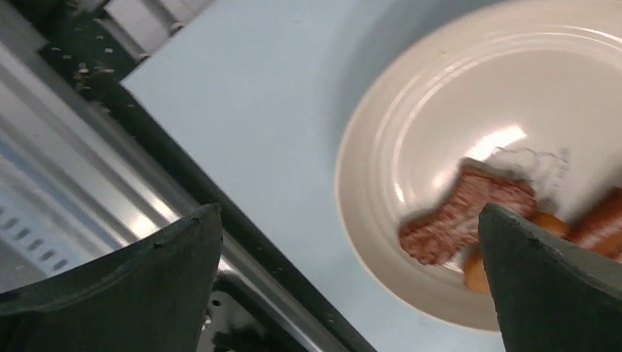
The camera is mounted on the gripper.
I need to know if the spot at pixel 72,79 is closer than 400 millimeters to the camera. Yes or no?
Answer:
yes
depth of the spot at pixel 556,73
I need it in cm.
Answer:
The camera is 20.0 centimeters from the spot at pixel 556,73.
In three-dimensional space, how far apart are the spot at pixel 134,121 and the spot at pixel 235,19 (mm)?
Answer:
My estimate is 99 millimeters.
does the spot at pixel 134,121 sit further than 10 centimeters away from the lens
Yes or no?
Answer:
yes
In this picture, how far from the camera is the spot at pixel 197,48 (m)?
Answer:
About 0.236 meters from the camera.
